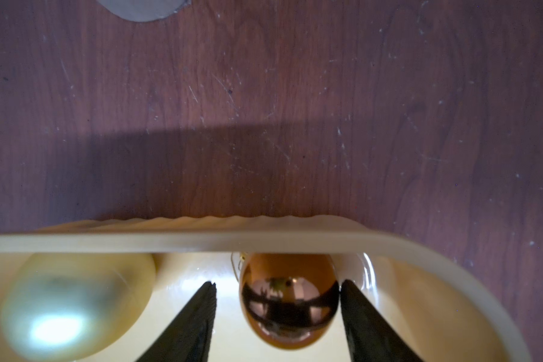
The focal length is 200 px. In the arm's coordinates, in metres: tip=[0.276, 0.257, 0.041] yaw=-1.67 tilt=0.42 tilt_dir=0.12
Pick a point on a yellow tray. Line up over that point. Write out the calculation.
Yellow tray: pixel (218, 243)
Going straight down, the gripper lands at: (280, 293)
Gap right in the picture ≈ -0.015 m
Gap up in the picture ≈ 0.034 m
Picture right, in the arm's axes = (cos(yaw), sin(yaw)) = (cos(-1.67), sin(-1.67)) = (-0.099, -0.995)
Picture up, in the arm's axes = (-sin(yaw), cos(yaw)) = (0.995, -0.099)
Move = gap right · picture right + gap up · picture up = -0.015 · (-0.099, -0.995) + 0.034 · (0.995, -0.099) = (0.035, 0.012) m
Target = tip + move = (0.276, 0.257) + (0.035, 0.012) = (0.311, 0.269) m
Distance to move = √(0.035² + 0.012²) = 0.037 m
Lined up to begin with (within 0.02 m)? 0.037 ≥ 0.02, so no
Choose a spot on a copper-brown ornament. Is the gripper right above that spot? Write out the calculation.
Copper-brown ornament: pixel (289, 300)
Going straight down, the gripper lands at: (280, 293)
Gap right in the picture ≈ 0.005 m
Gap up in the picture ≈ 0.009 m, after correcting for the viewing angle (in raw pixels, the point is below the landing spot)
Picture right, in the arm's axes = (cos(yaw), sin(yaw)) = (cos(-1.67), sin(-1.67)) = (-0.099, -0.995)
Picture up, in the arm's axes = (-sin(yaw), cos(yaw)) = (0.995, -0.099)
Move = gap right · picture right + gap up · picture up = 0.005 · (-0.099, -0.995) + 0.009 · (0.995, -0.099) = (0.008, -0.006) m
Target = tip + move = (0.276, 0.257) + (0.008, -0.006) = (0.284, 0.251) m
Distance to move = √(0.008² + (-0.006)²) = 0.010 m
Lined up (within 0.02 m)? 0.010 < 0.02, so yes
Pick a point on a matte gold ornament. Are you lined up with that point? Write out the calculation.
Matte gold ornament: pixel (74, 304)
Going straight down, the gripper lands at: (280, 293)
Gap right in the picture ≈ -0.089 m
Gap up in the picture ≈ -0.002 m
Picture right, in the arm's axes = (cos(yaw), sin(yaw)) = (cos(-1.67), sin(-1.67)) = (-0.099, -0.995)
Picture up, in the arm's axes = (-sin(yaw), cos(yaw)) = (0.995, -0.099)
Move = gap right · picture right + gap up · picture up = -0.089 · (-0.099, -0.995) + (-0.002) · (0.995, -0.099) = (0.007, 0.089) m
Target = tip + move = (0.276, 0.257) + (0.007, 0.089) = (0.283, 0.346) m
Distance to move = √(0.007² + 0.089²) = 0.089 m
Lined up (within 0.02 m)? 0.089 ≥ 0.02, so no
